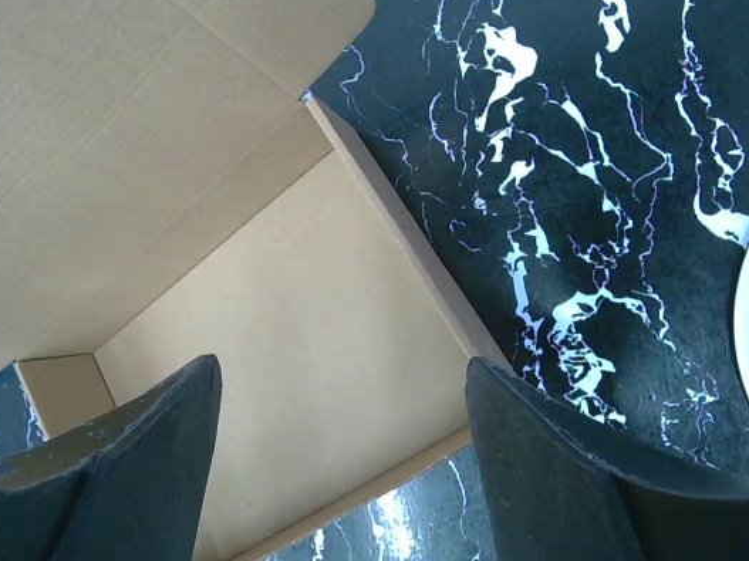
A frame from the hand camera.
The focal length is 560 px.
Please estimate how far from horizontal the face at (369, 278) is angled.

0 deg

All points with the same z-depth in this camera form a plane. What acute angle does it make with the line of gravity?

70 deg

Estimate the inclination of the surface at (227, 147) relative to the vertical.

6 deg

